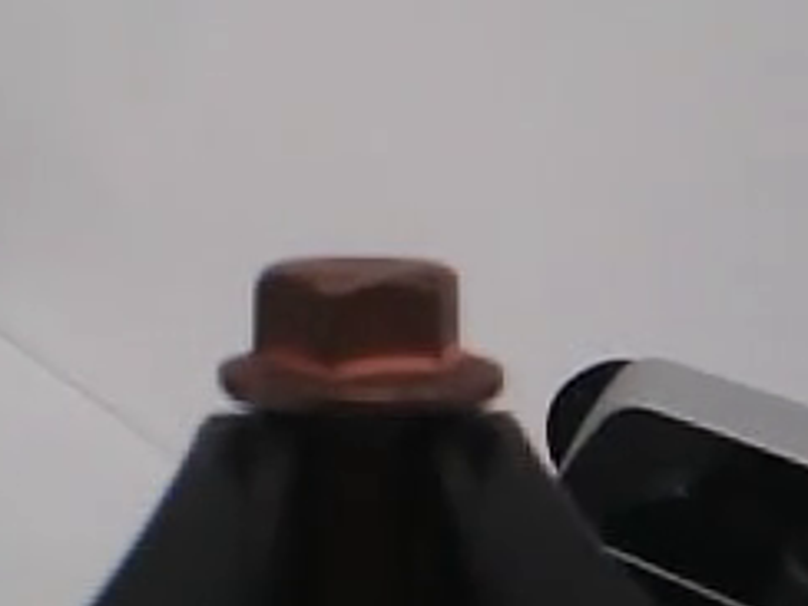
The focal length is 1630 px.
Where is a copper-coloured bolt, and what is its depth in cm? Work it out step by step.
Location: (352, 329)
Endpoints: (362, 259), (362, 408)
Size in the image = 408 - 259 = 149 px
True size ≈ 1.0 cm
Distance from the camera = focal length × true size / size in the image = 1630 × 1.0 / 149 = 10.9 cm
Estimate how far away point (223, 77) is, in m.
0.837
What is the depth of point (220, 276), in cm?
82.9
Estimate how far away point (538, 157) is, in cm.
77.7
